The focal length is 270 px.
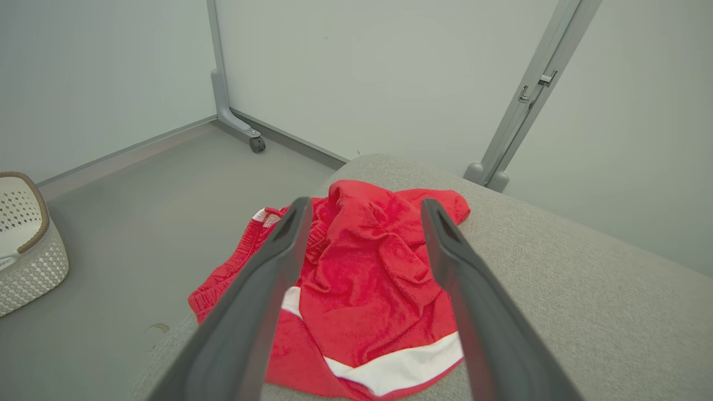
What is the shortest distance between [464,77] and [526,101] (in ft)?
0.455

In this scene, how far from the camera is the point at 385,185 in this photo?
0.372 metres

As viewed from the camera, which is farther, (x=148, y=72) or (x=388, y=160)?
(x=148, y=72)

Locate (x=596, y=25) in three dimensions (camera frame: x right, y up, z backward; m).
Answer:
(0.421, 0.287, -0.449)

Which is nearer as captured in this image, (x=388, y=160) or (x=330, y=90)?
(x=388, y=160)

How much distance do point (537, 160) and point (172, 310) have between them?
34.58 inches

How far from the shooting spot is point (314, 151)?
0.992m

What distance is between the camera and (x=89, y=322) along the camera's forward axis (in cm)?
51.6

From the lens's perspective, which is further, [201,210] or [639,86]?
[201,210]

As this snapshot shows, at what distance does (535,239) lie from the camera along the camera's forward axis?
1.041ft

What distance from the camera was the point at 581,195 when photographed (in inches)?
24.01

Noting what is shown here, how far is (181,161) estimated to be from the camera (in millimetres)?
917

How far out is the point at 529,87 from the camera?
54.7 cm

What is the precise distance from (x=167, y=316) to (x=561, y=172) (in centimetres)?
92.0

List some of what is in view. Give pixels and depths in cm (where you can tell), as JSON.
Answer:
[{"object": "white perforated basket", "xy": [28, 245]}, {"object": "garment", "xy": [367, 289], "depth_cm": 22.9}]

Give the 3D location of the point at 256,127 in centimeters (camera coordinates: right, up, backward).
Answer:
(-39.1, 24.5, -105.8)

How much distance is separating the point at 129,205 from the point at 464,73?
95.2 centimetres

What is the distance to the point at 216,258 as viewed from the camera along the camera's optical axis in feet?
2.191
